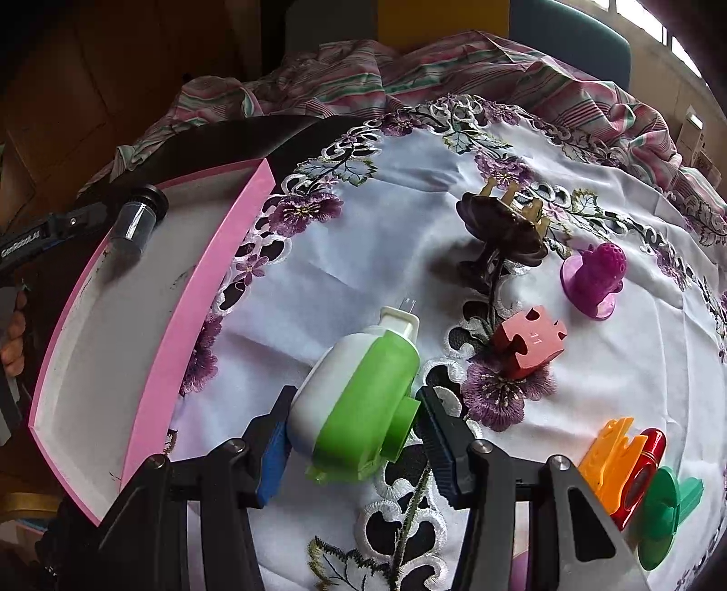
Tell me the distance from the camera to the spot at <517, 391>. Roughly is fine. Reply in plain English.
13 cm, roughly.

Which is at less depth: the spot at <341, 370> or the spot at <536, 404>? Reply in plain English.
The spot at <341, 370>, it seems.

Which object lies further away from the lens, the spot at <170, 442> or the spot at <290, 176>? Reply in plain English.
My answer is the spot at <290, 176>.

